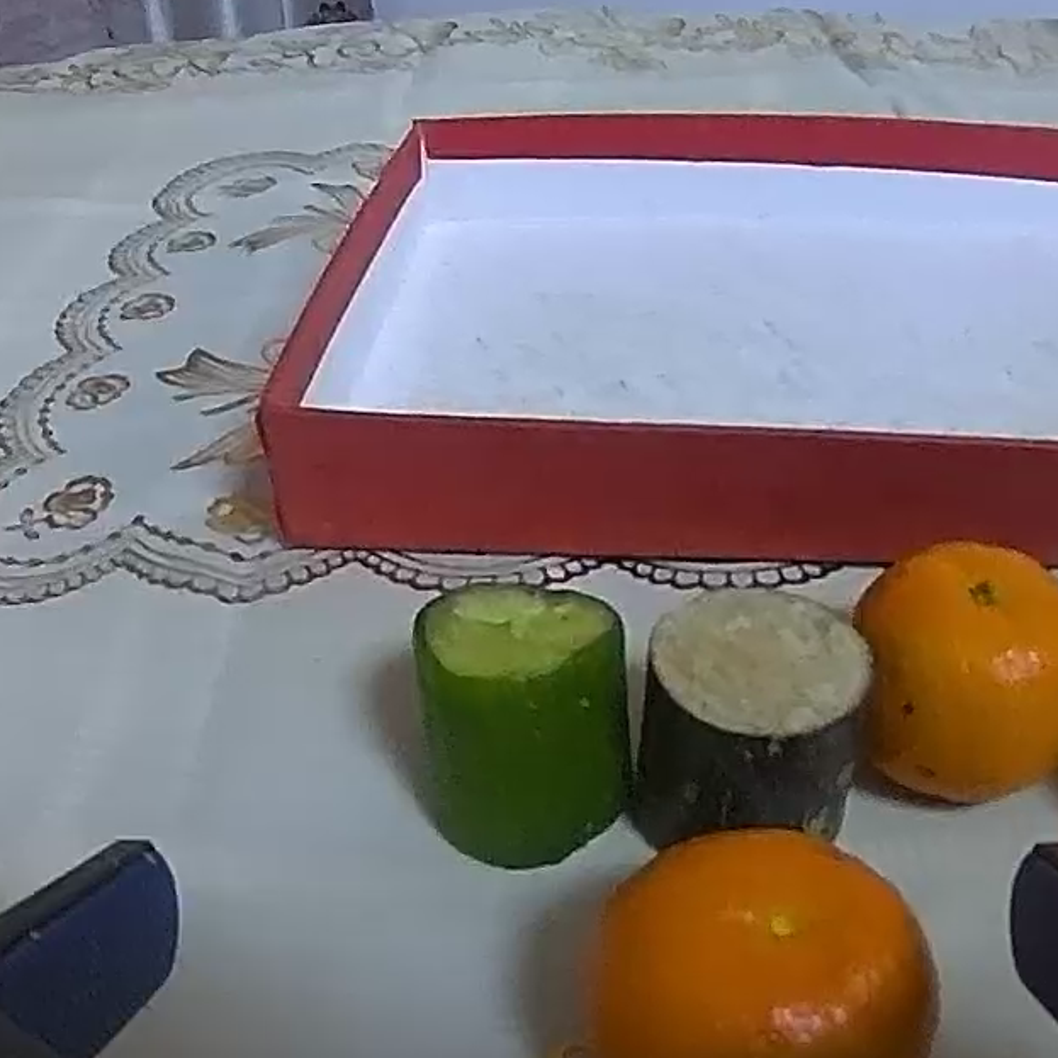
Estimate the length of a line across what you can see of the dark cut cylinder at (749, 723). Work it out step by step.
Real span ≈ 3.2 cm
Endpoints: (644, 712), (862, 736)
Span in pixels = √((862 − 644)² + (736 − 712)²) = 219 px
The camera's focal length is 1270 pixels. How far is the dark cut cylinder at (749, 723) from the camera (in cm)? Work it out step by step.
Distance = focal length × real span ÷ span in pixels = 1270 × 3.2 ÷ 219 = 18.6 cm
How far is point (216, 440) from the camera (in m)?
0.302
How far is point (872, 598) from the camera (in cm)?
20.6
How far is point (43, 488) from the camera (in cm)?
28.9
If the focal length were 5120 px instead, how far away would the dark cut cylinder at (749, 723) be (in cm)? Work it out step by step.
Distance = focal length × real span ÷ span in pixels = 5120 × 3.2 ÷ 219 = 74.8 cm
